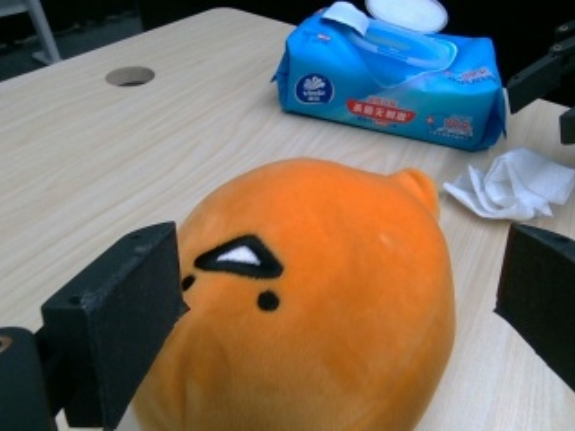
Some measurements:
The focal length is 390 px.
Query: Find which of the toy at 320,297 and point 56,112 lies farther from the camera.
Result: point 56,112
